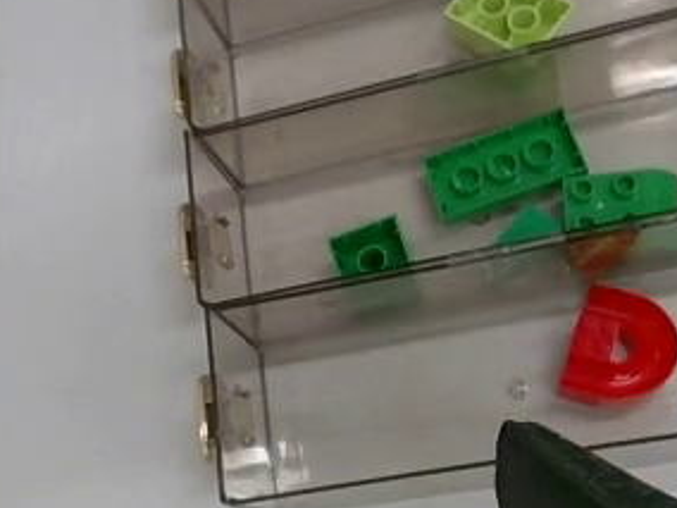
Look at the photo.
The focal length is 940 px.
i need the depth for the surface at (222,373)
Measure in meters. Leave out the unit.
0.37

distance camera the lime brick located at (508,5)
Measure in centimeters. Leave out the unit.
43

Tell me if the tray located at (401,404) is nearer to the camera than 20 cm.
No.

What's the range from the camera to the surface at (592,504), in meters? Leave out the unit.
0.11

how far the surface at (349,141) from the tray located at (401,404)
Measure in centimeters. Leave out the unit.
12

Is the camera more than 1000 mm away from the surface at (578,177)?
No.

